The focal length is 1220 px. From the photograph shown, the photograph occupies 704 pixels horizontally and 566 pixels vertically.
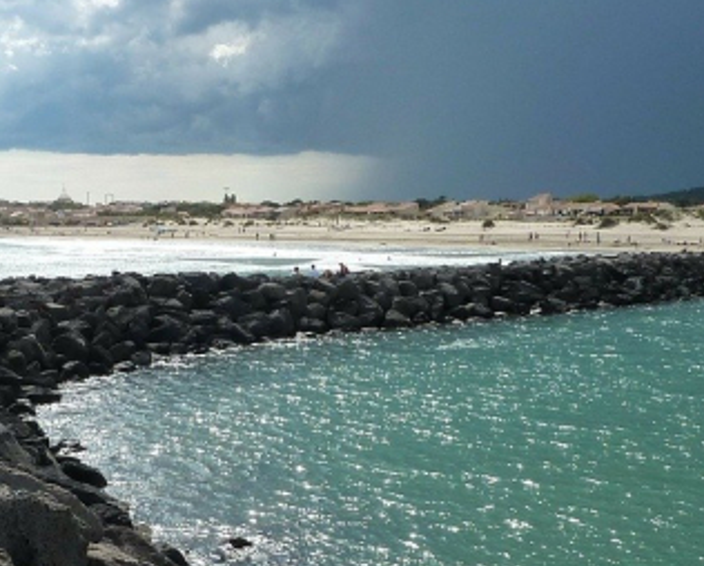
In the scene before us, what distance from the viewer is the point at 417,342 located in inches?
1089

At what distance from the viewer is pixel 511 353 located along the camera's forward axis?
2564 cm

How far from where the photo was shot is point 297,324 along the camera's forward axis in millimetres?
28659

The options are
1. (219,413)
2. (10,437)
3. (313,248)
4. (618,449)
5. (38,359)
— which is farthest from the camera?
(313,248)

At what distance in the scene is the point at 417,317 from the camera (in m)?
30.9

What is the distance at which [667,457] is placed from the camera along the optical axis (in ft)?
48.6

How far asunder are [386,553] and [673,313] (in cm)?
2639

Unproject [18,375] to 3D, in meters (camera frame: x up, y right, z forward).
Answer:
(-1.59, -5.73, 20.77)

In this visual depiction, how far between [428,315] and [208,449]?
16.3 meters

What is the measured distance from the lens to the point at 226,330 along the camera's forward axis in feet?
88.4

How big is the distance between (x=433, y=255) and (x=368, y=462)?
4078 cm

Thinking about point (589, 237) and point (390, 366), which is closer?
point (390, 366)

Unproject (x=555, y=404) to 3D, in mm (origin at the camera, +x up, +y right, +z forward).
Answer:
(-1890, 3151, 18878)

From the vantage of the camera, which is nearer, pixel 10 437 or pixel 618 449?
pixel 10 437

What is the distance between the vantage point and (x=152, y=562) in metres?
8.09

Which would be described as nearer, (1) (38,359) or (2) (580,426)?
(2) (580,426)

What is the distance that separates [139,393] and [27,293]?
8.13m

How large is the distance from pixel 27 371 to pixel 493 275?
57.3 feet

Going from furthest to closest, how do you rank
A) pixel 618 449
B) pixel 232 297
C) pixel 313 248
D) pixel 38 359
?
pixel 313 248 > pixel 232 297 > pixel 38 359 > pixel 618 449

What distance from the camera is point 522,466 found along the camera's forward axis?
14.3 m

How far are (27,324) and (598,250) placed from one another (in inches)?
1435

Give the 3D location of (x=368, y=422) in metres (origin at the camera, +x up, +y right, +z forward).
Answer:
(-2.00, 0.24, 17.33)

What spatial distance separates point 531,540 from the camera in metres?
11.1
